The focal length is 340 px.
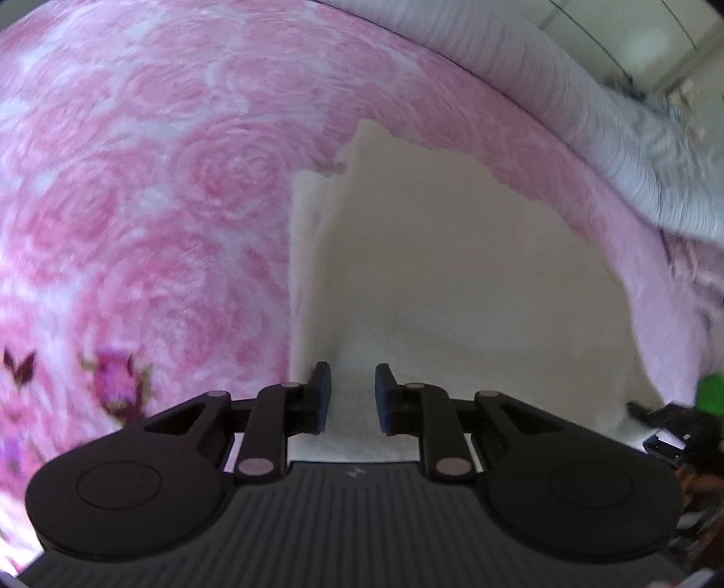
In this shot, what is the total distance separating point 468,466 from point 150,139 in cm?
29.4

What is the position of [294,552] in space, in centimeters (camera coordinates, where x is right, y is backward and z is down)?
(-0.9, -3.9, 4.0)

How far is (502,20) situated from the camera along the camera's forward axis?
0.441 metres

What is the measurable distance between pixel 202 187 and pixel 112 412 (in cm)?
16.5

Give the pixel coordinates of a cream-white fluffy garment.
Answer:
[452,271]

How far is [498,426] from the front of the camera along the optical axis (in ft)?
0.246

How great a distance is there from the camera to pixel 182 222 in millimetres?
204

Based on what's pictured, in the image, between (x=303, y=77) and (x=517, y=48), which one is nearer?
(x=303, y=77)

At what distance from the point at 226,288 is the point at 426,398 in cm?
14.7

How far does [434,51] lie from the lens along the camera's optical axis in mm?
474

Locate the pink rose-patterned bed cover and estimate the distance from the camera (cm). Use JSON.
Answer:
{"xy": [158, 180], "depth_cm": 20.9}

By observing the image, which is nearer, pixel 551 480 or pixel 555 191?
pixel 551 480

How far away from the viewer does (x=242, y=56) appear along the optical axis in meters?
0.303

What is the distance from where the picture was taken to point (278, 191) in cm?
24.6

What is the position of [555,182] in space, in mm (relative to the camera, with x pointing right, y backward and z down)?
(323, -458, -174)

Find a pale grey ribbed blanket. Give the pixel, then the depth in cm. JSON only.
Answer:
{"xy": [588, 113], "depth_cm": 48.1}

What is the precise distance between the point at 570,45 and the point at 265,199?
2.127m

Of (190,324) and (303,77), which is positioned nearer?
(190,324)

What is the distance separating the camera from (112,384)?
0.146 m

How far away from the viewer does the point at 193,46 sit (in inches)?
11.12
